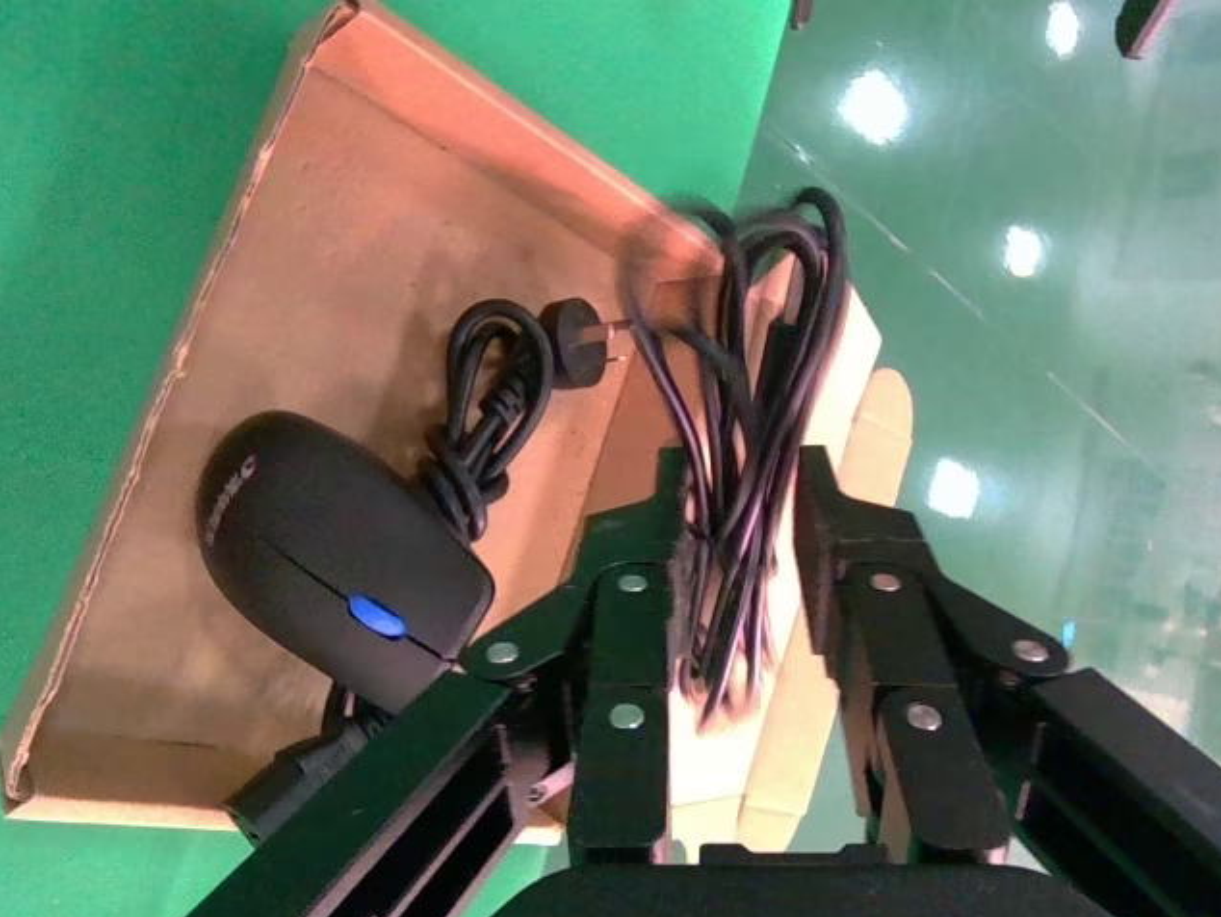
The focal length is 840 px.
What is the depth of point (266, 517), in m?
0.244
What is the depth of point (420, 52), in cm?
24.4
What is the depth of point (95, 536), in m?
0.230
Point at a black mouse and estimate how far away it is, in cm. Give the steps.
Position in the image: (336, 559)
Opposite edges: (272, 638), (395, 473)
Apparent size = √((395 − 272)² + (638 − 473)²) = 206 px
True size ≈ 6.1 cm
Depth = focal length × true size ÷ apparent size = 840 × 6.1 ÷ 206 = 24.9 cm
